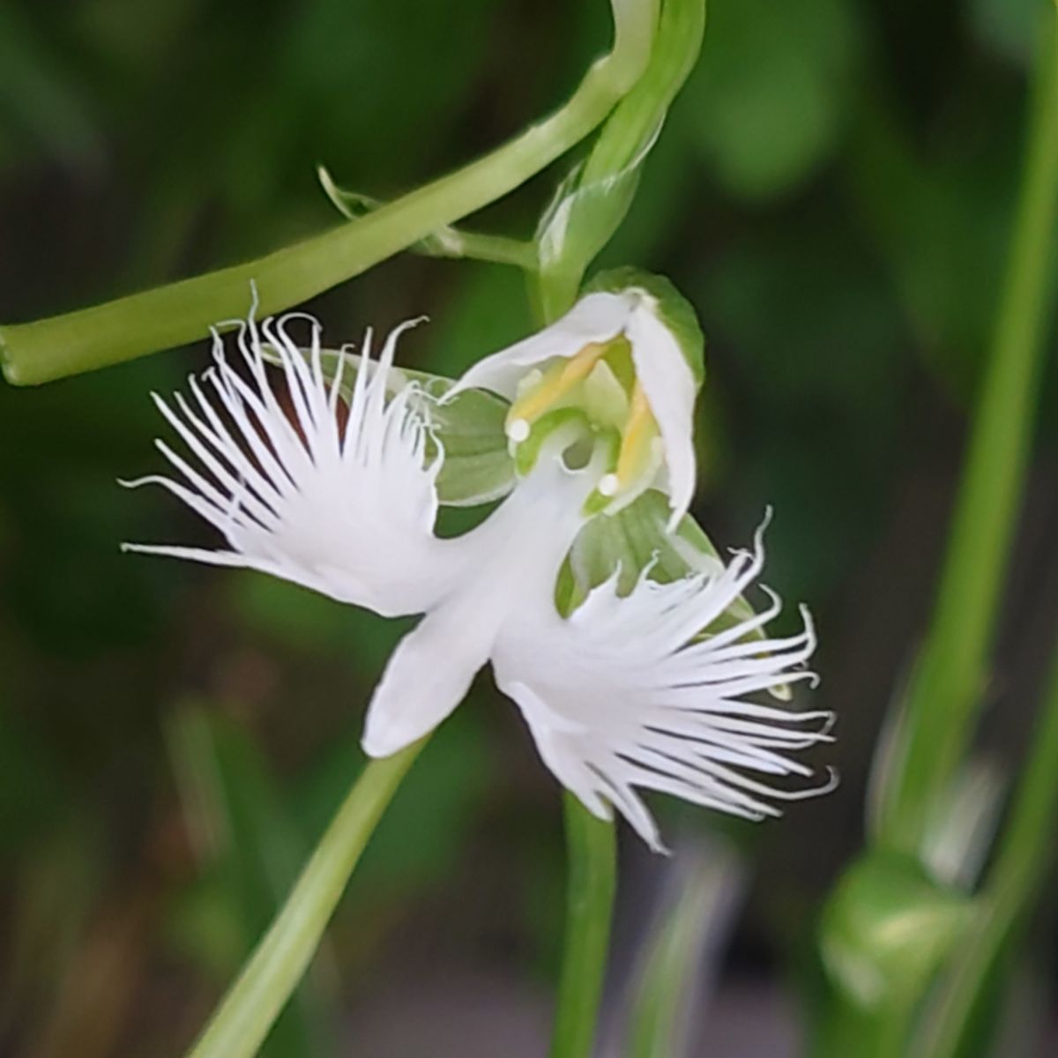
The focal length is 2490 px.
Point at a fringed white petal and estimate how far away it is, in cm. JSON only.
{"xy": [665, 698], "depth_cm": 9.4}
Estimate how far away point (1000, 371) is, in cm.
11.1
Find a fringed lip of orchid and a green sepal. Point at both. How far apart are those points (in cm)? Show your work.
Fringed lip of orchid: at (491, 581), depth ~ 9.3 cm
Green sepal: at (449, 430), depth ~ 9.8 cm
Offset across the image ~ 0.6 cm
Depth offset = 9.8 - 9.3 = 0.5 cm
Distance = sqrt(offset across the image**2 + depth offset**2) = sqrt(0.6**2 + 0.5**2) = 0.8 cm
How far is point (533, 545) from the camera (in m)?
0.095
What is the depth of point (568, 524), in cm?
9.5
